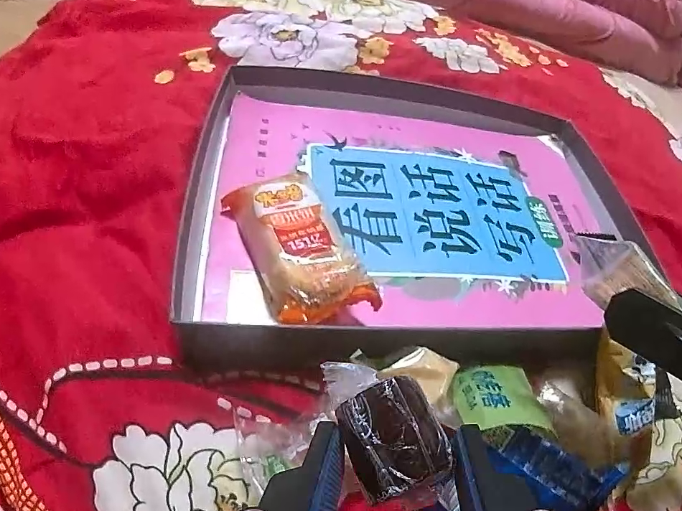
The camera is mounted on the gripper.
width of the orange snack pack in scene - 4.4 centimetres
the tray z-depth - 29.6 centimetres
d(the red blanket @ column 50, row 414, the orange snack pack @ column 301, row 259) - 13.4 centimetres
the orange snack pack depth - 19.9 centimetres
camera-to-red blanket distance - 13.7 centimetres
